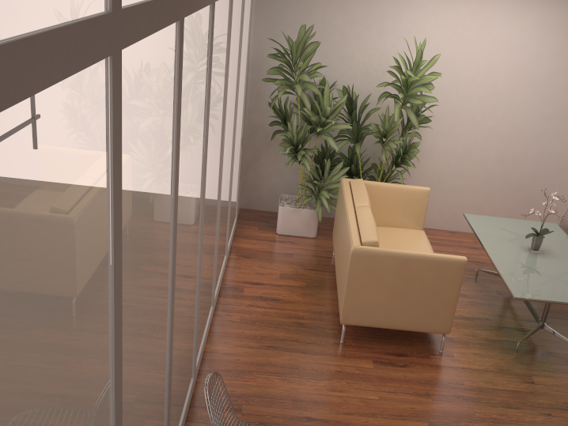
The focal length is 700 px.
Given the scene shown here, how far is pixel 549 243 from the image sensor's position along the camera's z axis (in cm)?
629

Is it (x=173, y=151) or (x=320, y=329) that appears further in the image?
(x=320, y=329)

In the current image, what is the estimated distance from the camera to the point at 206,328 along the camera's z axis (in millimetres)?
5070

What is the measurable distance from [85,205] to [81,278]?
17 centimetres

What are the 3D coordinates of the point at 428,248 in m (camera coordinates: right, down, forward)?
(1.30, 0.32, 6.23)

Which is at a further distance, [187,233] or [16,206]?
[187,233]

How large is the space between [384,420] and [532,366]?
1.54 m

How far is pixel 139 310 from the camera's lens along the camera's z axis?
2.44 meters

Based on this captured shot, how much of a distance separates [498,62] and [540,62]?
0.43 meters

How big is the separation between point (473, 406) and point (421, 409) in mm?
388

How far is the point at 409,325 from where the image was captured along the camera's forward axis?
5243mm

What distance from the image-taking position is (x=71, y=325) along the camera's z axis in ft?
5.32

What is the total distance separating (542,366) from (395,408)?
1.45m

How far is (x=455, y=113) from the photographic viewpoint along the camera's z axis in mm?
7572

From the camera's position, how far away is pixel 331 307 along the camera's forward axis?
587 centimetres

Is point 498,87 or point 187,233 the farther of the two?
point 498,87

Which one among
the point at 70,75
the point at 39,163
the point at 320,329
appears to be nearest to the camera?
the point at 39,163

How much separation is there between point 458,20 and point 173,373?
5.22 meters

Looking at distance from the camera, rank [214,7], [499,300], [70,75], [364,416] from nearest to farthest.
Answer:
[70,75] < [214,7] < [364,416] < [499,300]

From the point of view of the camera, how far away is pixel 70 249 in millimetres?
1567

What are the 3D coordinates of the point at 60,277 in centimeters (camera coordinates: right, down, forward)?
(-48, 14, 151)

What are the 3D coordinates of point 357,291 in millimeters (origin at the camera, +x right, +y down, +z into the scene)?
(545, 583, 5162)

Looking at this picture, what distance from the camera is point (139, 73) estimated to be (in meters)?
2.14
